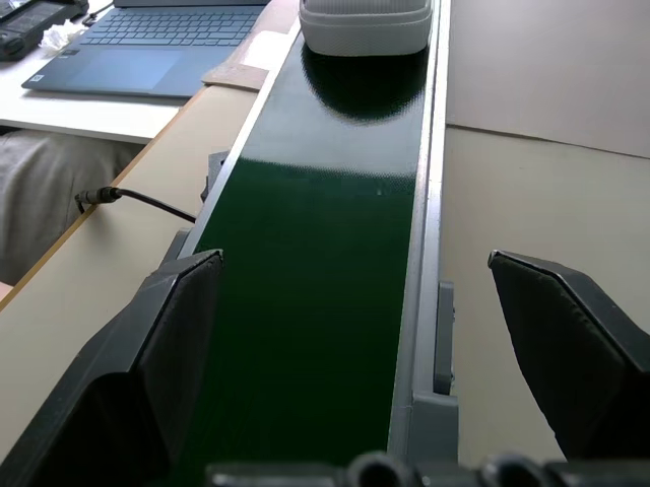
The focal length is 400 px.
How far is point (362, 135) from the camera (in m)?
0.178
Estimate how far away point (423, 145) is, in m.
0.171
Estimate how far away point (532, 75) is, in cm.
30.3
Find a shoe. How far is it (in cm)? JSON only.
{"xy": [366, 22], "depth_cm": 20.3}
